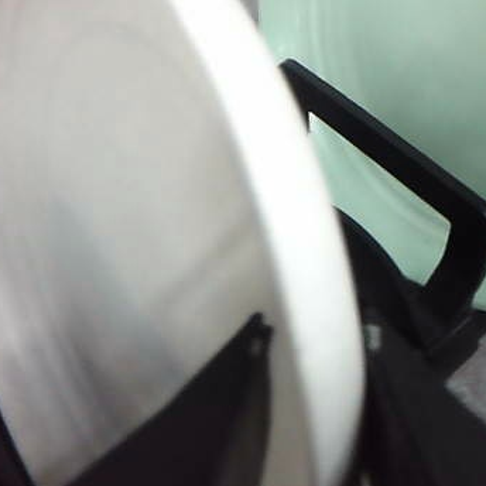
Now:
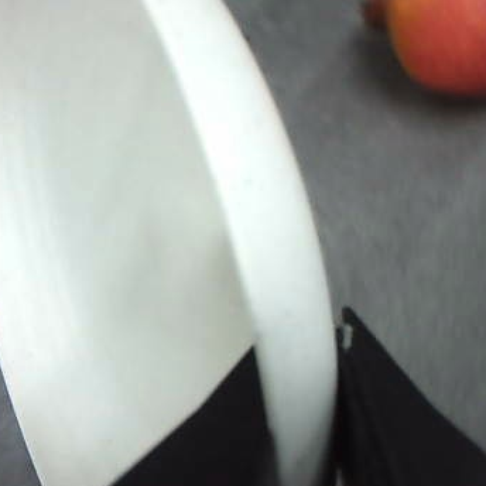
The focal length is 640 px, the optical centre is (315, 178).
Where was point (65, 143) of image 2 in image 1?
out of view
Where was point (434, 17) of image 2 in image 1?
out of view
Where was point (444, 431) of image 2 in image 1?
on the gripper
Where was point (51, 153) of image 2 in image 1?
out of view
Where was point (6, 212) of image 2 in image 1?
out of view
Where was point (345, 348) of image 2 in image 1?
on the gripper
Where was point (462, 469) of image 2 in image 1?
on the gripper
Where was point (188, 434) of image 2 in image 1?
on the gripper
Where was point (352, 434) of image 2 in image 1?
on the gripper
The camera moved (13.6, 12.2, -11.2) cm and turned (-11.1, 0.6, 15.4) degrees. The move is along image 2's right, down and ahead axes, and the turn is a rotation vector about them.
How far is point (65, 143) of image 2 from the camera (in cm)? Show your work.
Match in image 1: out of view, so can't triangulate
Depth ~ 20.4 cm
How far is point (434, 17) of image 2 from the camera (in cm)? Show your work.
Match in image 1: out of view, so can't triangulate
Depth ~ 25.2 cm
